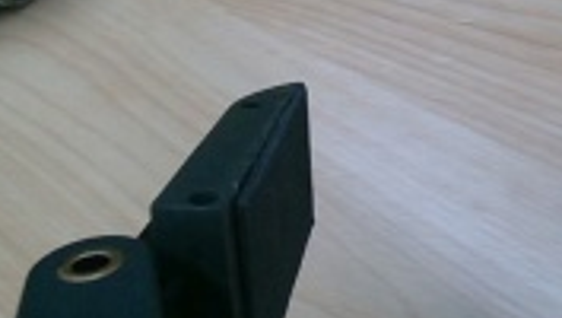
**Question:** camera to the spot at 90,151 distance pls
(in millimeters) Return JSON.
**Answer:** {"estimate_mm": 180}

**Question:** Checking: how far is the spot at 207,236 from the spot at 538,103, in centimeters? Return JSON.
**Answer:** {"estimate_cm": 11.3}

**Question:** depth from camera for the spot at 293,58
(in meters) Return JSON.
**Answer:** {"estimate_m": 0.184}

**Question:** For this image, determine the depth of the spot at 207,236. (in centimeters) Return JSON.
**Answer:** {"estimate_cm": 7.4}

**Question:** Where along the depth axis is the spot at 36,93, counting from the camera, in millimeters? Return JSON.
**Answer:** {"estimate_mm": 195}

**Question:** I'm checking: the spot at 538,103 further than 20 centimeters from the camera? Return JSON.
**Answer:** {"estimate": false}

